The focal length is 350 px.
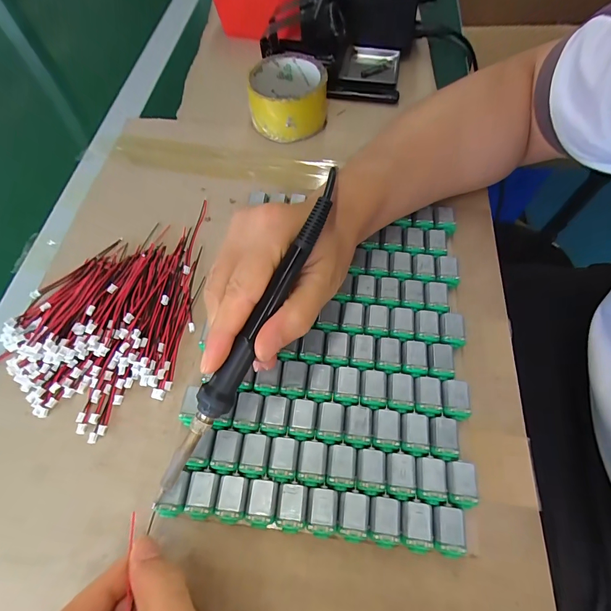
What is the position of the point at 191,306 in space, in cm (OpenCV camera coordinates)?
(-9.7, 0.1, 29.7)

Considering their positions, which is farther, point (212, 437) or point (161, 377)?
point (161, 377)

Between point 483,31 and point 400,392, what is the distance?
79.8cm

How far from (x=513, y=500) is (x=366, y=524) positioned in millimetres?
102

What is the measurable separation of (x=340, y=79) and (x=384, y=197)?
243 millimetres

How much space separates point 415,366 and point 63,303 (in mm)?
279

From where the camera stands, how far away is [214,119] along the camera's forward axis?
1.316 ft

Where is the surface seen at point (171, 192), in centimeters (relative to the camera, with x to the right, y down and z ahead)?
(-13.9, -11.8, 36.5)

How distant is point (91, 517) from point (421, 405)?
23.3 cm

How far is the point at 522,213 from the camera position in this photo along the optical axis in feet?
3.946

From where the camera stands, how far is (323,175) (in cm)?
36.9

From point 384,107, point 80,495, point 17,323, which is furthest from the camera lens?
point 384,107

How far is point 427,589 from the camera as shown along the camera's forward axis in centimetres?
21.1

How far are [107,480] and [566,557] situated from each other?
17.22 inches

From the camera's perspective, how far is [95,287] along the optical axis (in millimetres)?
288

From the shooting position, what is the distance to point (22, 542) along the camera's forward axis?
0.735 feet

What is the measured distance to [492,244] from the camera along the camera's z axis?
330 mm

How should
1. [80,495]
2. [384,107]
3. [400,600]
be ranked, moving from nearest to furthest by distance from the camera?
[400,600] < [80,495] < [384,107]

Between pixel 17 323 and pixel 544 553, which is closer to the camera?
pixel 544 553

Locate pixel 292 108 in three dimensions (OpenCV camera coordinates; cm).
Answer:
(-1.3, -19.8, 35.1)

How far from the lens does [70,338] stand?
26.3 cm

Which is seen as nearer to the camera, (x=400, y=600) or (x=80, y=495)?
(x=400, y=600)

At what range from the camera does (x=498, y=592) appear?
21.1cm
